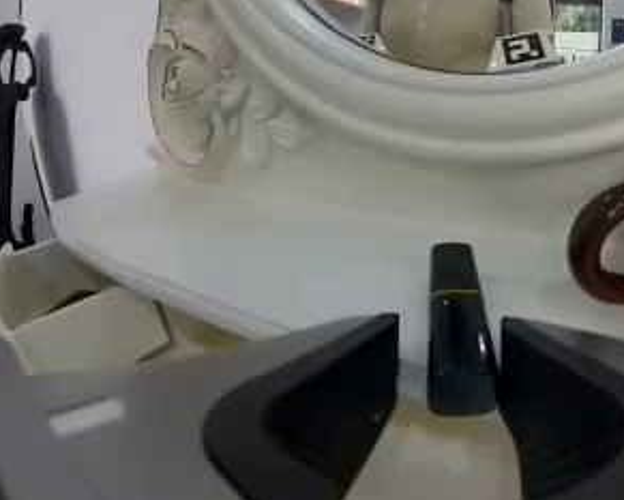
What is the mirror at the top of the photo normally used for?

A mirror is normally used for viewing one's own reflection.

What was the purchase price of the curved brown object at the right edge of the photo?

The price of that object cannot be determined from the photo.

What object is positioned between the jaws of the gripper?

A glossy black tube

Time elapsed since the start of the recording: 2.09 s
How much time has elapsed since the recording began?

A total of 2.09 seconds has elapsed since the recording began.

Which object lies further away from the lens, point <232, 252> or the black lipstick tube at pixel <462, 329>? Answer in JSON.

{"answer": "point <232, 252>"}

